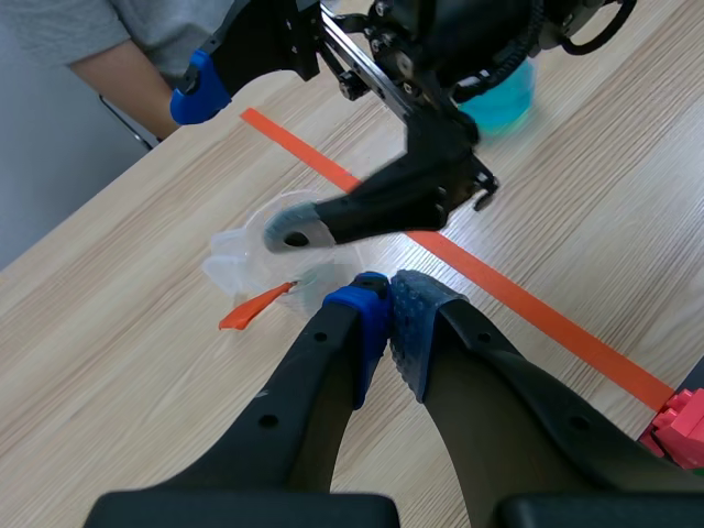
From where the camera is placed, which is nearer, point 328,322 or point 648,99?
point 328,322

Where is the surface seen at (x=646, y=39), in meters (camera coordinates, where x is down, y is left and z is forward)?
(-0.243, -0.302, 0.443)

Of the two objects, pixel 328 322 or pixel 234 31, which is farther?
pixel 234 31

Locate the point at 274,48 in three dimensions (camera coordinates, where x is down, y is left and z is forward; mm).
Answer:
(-121, 43, 231)

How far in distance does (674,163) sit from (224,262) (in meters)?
0.388

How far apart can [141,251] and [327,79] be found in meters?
0.309

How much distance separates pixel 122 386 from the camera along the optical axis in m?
0.405

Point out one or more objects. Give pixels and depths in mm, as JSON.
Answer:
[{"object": "spout", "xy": [249, 249], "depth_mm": 352}]

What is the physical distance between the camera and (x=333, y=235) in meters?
0.194

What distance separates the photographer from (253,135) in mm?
532

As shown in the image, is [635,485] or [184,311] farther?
[184,311]

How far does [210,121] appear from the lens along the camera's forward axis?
0.568 metres

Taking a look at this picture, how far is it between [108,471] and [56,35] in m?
0.588

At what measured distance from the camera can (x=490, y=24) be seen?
18.2cm

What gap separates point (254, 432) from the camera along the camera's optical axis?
6.5 centimetres

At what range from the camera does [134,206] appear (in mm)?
526

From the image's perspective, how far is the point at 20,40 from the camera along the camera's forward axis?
23.77 inches

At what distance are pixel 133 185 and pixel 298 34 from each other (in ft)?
1.351
